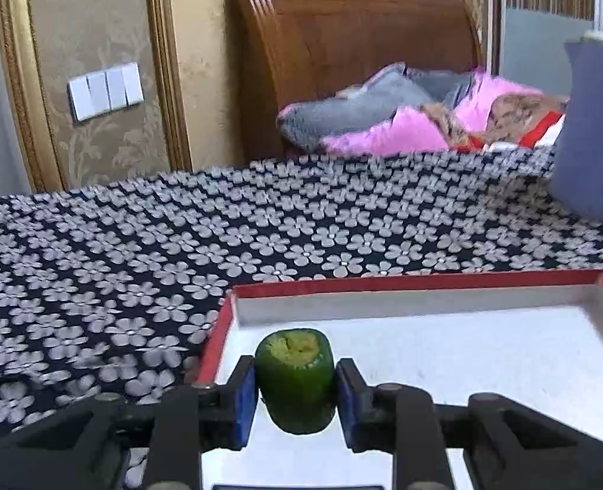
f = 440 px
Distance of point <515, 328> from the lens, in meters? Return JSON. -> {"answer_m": 0.307}
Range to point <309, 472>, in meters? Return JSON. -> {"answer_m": 0.222}
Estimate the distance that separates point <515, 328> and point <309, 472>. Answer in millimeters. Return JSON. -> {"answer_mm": 192}
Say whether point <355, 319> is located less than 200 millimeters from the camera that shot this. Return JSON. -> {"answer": false}
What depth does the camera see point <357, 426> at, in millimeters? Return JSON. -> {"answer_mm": 94}
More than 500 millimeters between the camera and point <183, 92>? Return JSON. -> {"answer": true}
